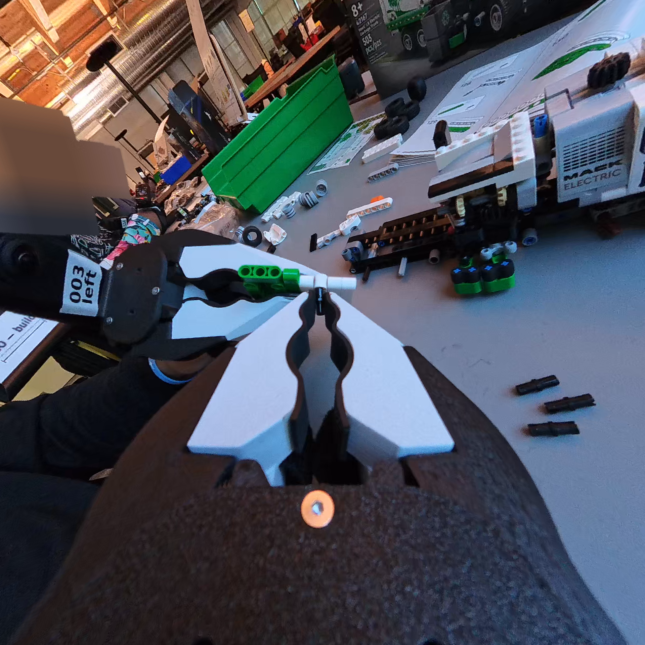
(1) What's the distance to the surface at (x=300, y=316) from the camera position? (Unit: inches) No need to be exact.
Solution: 4 in
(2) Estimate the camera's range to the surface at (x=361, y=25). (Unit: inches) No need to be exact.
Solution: 17 in
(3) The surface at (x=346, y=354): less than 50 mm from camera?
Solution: no
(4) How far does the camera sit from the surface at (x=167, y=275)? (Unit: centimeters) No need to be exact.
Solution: 19 cm
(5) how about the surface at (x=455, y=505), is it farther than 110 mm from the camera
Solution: no
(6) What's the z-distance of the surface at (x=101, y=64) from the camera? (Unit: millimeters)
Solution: 3029 mm
